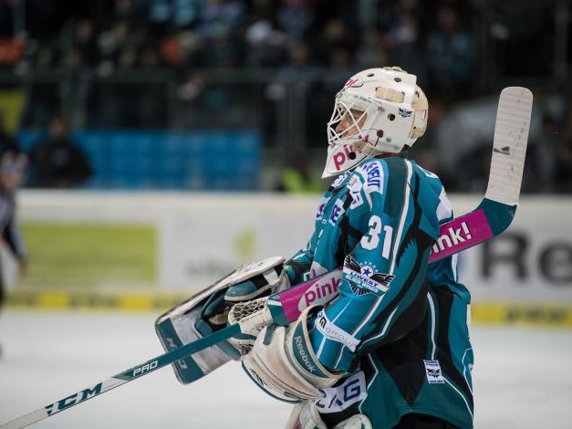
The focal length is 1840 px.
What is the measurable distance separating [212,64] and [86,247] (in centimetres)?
367

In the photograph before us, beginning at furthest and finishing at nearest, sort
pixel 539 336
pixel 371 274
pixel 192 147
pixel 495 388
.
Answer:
pixel 192 147 → pixel 539 336 → pixel 495 388 → pixel 371 274

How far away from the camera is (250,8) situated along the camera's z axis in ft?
65.8

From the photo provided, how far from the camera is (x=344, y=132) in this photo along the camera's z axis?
450 centimetres

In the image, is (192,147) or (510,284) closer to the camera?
(510,284)

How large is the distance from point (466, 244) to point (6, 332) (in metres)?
8.94

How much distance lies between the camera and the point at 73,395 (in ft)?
15.7

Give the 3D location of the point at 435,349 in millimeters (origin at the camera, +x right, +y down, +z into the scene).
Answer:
(347, 312, 4278)

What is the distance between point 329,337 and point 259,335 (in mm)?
356

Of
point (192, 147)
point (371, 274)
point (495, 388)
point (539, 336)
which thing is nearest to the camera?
point (371, 274)

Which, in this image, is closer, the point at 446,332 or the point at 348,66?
the point at 446,332

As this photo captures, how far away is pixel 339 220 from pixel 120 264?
34.1ft

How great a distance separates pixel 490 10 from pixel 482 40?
288 mm

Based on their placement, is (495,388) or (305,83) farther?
(305,83)

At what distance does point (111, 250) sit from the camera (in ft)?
47.6

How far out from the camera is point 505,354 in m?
11.4

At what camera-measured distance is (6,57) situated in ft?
61.0

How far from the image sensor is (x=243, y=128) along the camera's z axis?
1637cm

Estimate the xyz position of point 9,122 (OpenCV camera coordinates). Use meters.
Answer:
(-2.63, -0.87, 17.50)

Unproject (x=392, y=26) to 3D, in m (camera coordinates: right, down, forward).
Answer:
(1.06, -1.86, 18.28)

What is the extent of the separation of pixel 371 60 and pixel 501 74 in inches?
47.4

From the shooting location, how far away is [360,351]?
4020mm

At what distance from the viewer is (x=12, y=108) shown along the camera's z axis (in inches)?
675
